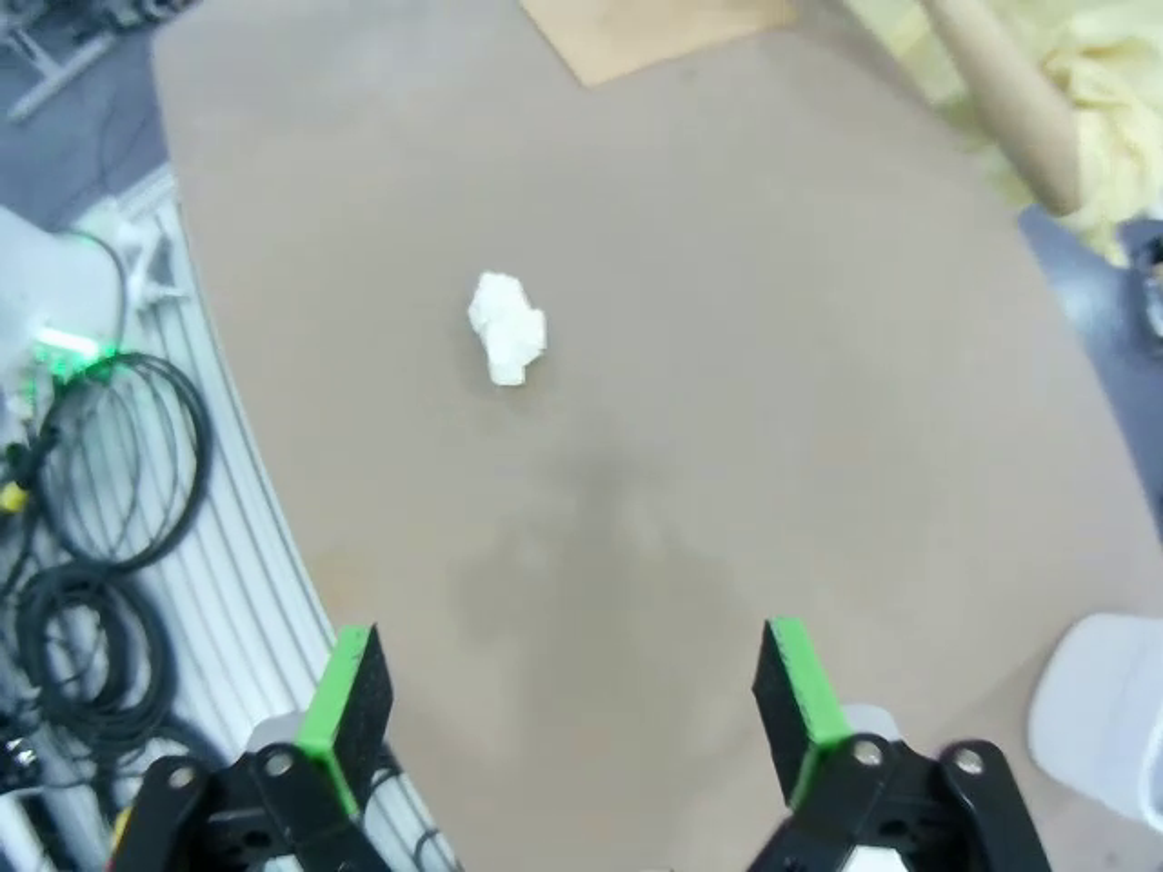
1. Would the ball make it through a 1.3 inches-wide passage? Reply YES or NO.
NO
